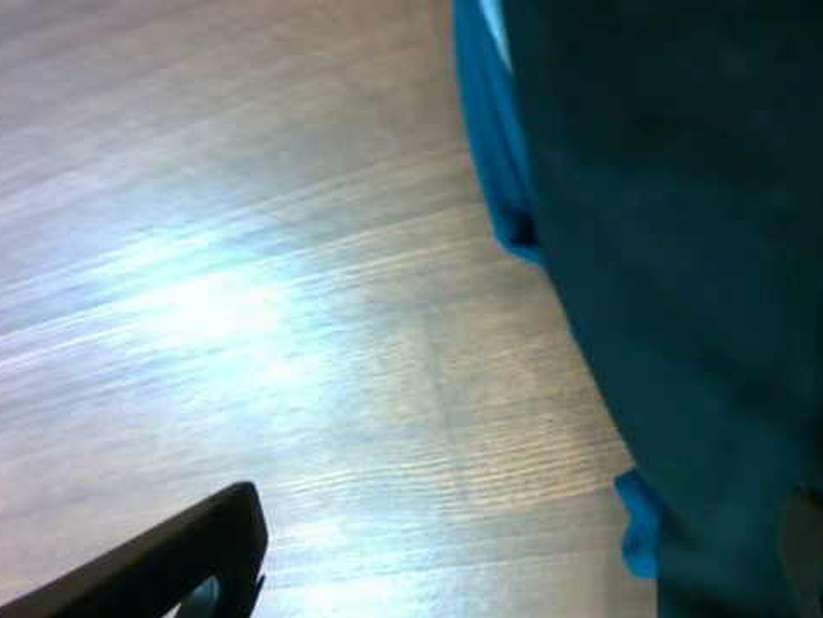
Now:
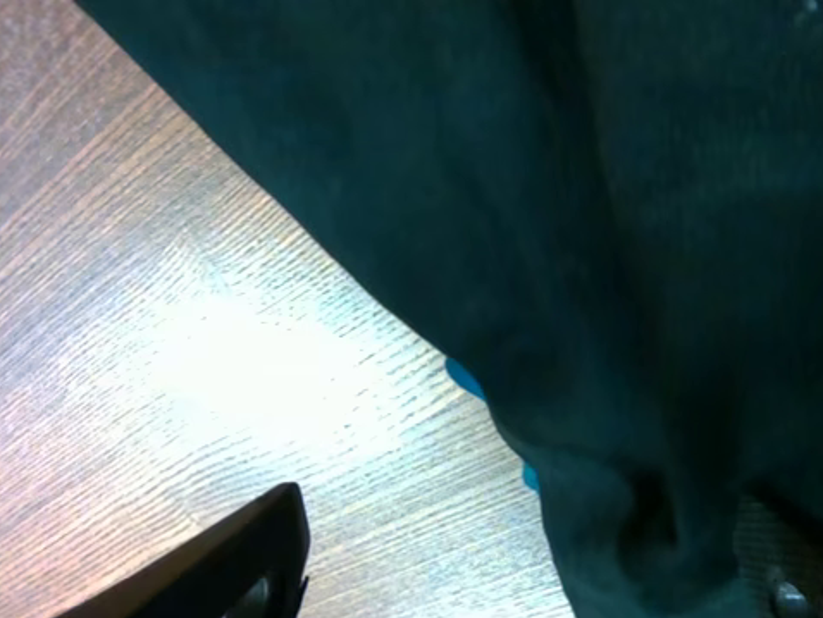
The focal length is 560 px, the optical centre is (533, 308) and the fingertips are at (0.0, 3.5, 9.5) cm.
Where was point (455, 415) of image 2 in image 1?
[583, 502]
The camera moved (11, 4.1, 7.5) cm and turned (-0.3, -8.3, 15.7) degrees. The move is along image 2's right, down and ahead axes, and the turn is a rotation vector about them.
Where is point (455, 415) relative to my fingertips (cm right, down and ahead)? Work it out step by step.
Same point in image 1: (583, 502)
Lens distortion: small
Corrected for the turn = (583, 502) rotated by (0.3, 8.3, -15.7) degrees = (718, 472)
Disparity in x = 718 - 455 = 263 px
Pixels from centre = 718 - 533 = 185 px
Depth = (focal length * move right - pixels from centre * move ahead) / disparity = (560 * 11 - 185 * 7.5) / 263 = (6160 - 1387.5) / 263 = 4772.5 / 263 = 18.1 cm
Right of the camera = (x - centre x) * depth / focal length = (455 - 533) * 18.1 / 560 = -2.5 cm
Down from the camera = (y - centre y) * depth / focal length = (415 - 308) * 18.1 / 560 = 3.5 cm
From the fingertips = (right, down, depth) - fingertips = (-2.5, 3.5, 18.1) - (0.0, 3.5, 9.5) = (-2.5, 0.0, 8.6) cm
Between the fingers? no
